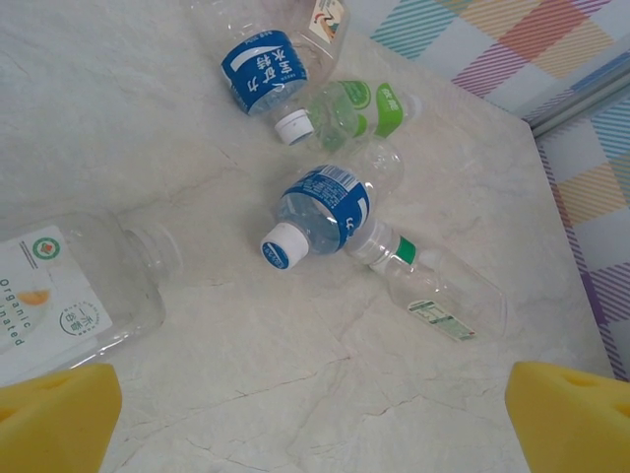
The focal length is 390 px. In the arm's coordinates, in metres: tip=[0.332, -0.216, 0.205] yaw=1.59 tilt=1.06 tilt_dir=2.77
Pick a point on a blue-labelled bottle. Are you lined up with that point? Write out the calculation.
Blue-labelled bottle: pixel (329, 204)
Spot straight below the gripper: (142, 418)
Offset right in the picture ≈ 0.092 m
Offset up in the picture ≈ 0.143 m
Picture right, in the arm's axes = (cos(yaw), sin(yaw)) = (cos(1.59), sin(1.59)) = (-0.019, 1.000)
Picture up, in the arm's axes = (-sin(yaw), cos(yaw)) = (-1.000, -0.019)
Move = offset right × picture right + offset up × picture up = 0.092 × (-0.019, 1.000) + 0.143 × (-1.000, -0.019) = (-0.145, 0.089) m
Goal = tip + move = (0.332, -0.216) + (-0.145, 0.089) = (0.187, -0.127) m
Length of the move = √((-0.145)² + 0.089²) = 0.170 m
Lined up (within 0.02 m)? 0.170 ≥ 0.02, so no
